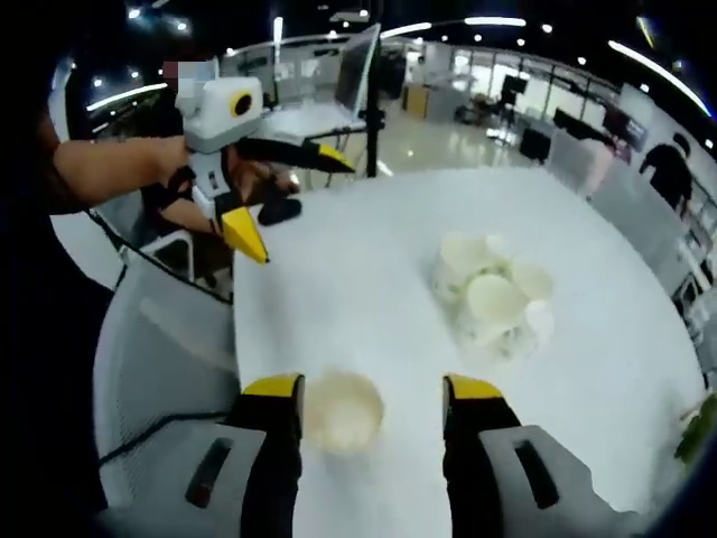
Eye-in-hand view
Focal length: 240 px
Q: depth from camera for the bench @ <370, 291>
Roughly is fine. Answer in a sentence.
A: In this image, the depth of the bench @ <370, 291> is roughly 34 cm.
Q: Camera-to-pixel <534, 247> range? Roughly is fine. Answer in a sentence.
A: The camera is separated from pixel <534, 247> by 42 cm.
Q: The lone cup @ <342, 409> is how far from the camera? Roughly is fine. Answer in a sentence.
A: The lone cup @ <342, 409> appears at a camera distance of 17 cm.
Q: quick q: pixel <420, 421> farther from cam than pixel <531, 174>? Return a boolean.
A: False
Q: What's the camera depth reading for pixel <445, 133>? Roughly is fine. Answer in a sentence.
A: From the viewpoint of this photo, pixel <445, 133> is 351 cm away.
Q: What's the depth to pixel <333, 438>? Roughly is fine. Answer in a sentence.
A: In this image, the depth of pixel <333, 438> is roughly 15 cm.
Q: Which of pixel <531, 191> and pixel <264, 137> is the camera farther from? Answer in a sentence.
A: Of pixel <531, 191> and pixel <264, 137>, the one sitting further away is pixel <531, 191>.
